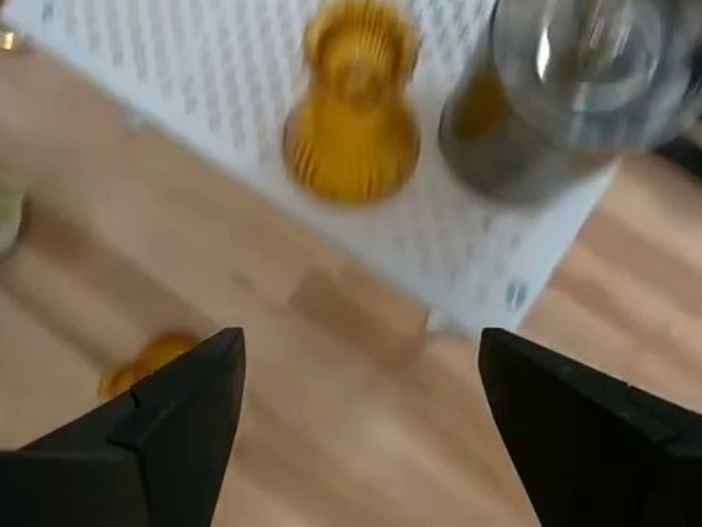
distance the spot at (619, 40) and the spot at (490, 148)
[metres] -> 0.055 m.
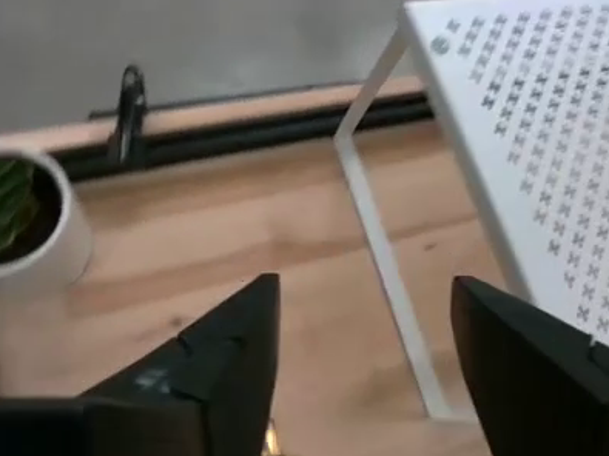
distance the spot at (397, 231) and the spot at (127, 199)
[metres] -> 0.204 m.
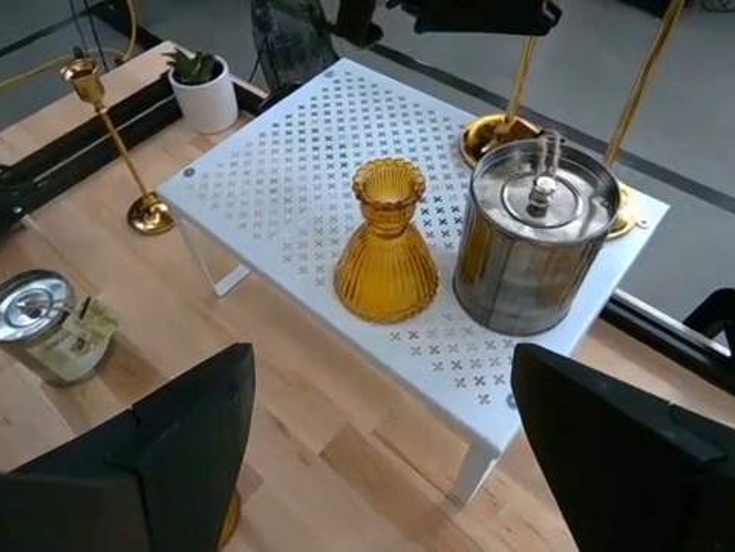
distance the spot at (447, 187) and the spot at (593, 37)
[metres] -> 2.472 m.
